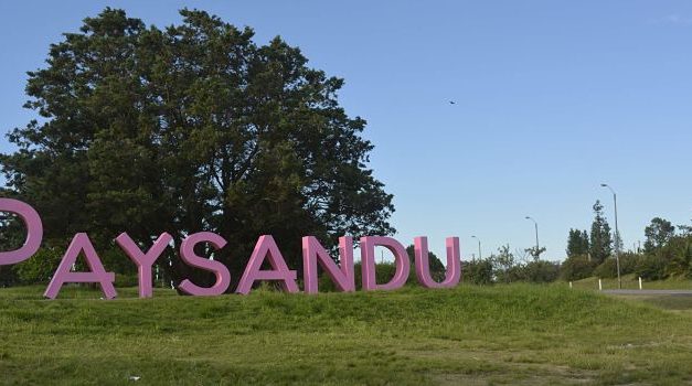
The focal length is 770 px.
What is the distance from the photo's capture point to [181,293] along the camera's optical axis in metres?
31.3

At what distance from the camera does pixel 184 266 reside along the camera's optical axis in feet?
116

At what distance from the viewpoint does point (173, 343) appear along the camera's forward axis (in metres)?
17.3

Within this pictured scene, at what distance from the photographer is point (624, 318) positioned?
2417 centimetres

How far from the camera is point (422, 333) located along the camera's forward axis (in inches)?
804

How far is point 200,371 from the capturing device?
1211 centimetres

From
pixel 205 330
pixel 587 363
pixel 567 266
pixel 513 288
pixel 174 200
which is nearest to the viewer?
pixel 587 363

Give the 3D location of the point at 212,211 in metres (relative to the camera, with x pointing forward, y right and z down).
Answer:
(34.69, -6.00, 0.82)

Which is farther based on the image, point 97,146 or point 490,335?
point 97,146

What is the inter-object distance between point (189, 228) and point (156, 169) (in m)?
3.46

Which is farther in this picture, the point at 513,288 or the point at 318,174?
the point at 318,174

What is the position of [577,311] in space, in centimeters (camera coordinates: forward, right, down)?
(2495, 749, 383)

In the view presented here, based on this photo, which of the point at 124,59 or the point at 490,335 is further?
the point at 124,59

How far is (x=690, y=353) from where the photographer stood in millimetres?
15469

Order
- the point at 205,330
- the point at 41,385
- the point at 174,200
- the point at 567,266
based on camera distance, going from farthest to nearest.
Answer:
1. the point at 567,266
2. the point at 174,200
3. the point at 205,330
4. the point at 41,385

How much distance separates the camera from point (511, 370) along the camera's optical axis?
1305 cm

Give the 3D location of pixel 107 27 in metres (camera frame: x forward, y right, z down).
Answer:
(38.16, -11.78, -8.21)

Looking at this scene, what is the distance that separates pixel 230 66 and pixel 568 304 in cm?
1956

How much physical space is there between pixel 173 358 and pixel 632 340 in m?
11.3

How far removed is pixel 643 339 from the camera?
63.1 feet

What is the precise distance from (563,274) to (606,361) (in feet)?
212

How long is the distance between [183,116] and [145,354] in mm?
20821

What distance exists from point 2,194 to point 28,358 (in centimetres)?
2265
